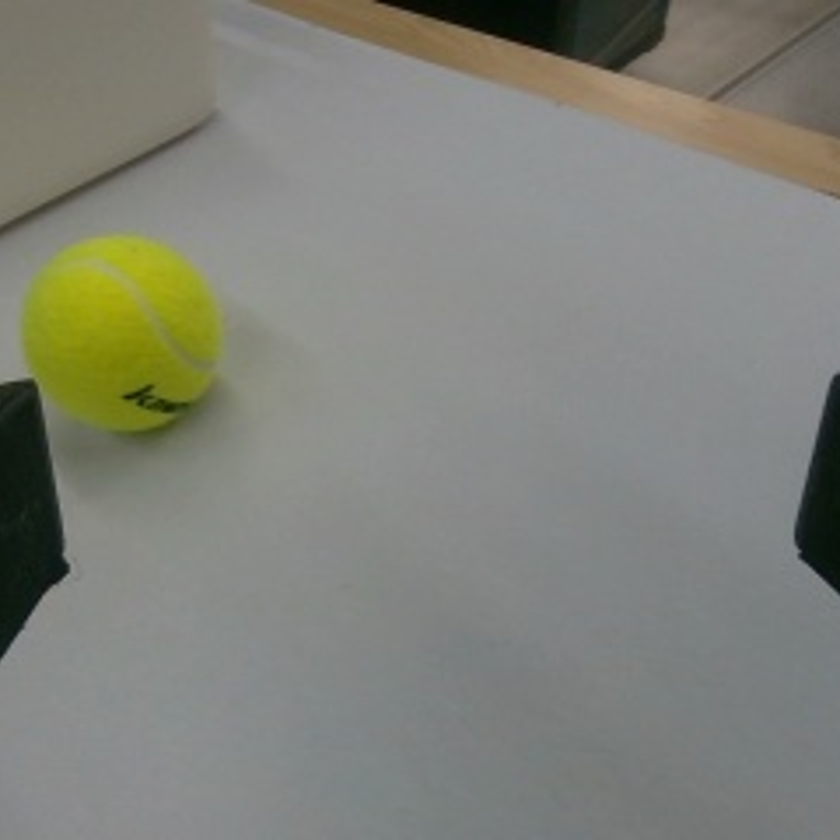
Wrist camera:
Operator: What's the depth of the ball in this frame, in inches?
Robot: Maybe 9.2 inches.
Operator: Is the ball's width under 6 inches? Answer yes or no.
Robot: Yes.
